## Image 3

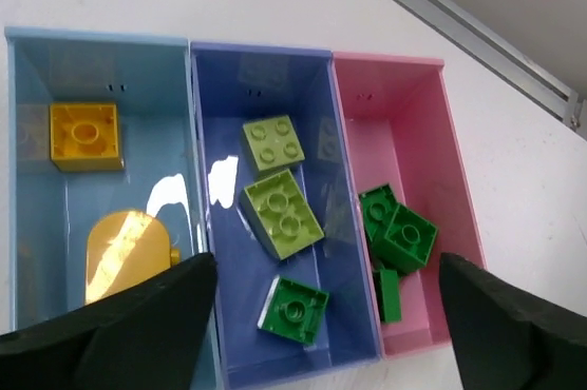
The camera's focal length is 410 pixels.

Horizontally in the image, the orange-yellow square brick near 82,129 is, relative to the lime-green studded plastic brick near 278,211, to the left.
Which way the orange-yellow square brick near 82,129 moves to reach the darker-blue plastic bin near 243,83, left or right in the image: right.
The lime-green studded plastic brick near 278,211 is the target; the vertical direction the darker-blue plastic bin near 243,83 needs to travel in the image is down.
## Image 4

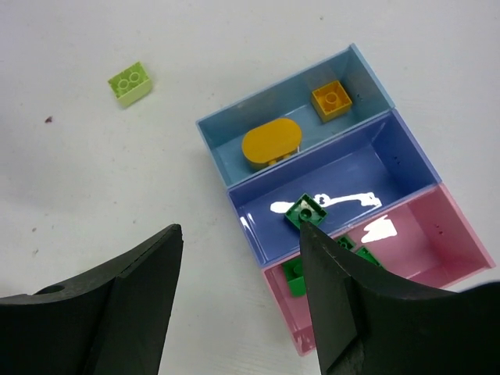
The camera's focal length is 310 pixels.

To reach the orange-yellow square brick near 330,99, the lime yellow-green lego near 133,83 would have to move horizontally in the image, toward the right.
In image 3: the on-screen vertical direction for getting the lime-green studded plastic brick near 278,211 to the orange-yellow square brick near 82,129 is up
